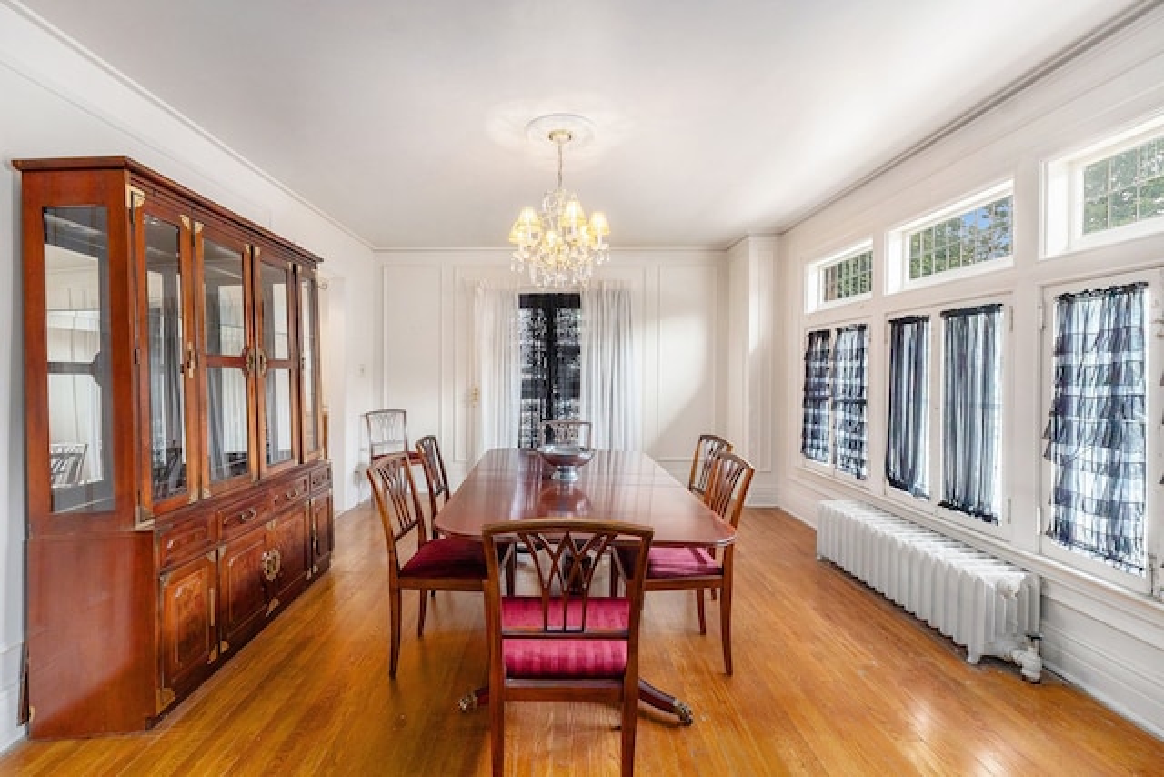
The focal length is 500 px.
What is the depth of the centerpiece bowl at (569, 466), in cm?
277.1
